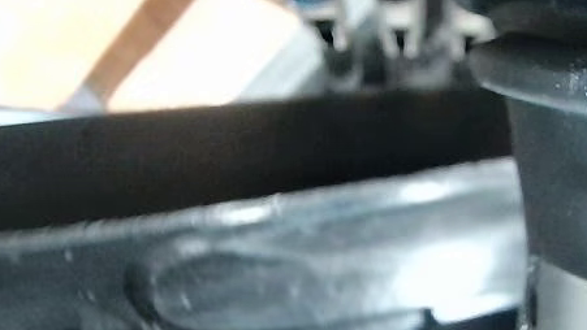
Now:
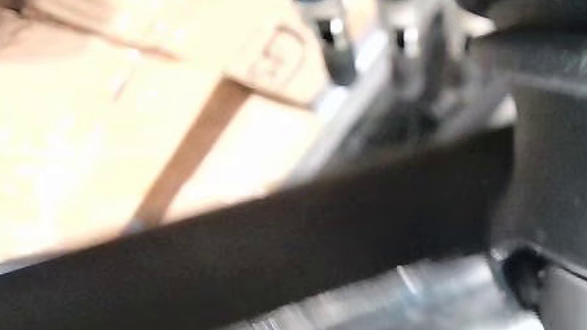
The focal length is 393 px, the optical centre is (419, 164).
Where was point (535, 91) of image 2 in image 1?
on the gripper
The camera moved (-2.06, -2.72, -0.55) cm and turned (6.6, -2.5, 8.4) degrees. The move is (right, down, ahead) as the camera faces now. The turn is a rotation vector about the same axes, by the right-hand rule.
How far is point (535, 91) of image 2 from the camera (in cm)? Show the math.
In image 1: it moves with the camera, so can't triangulate
Depth by eye ≈ 6.5 cm
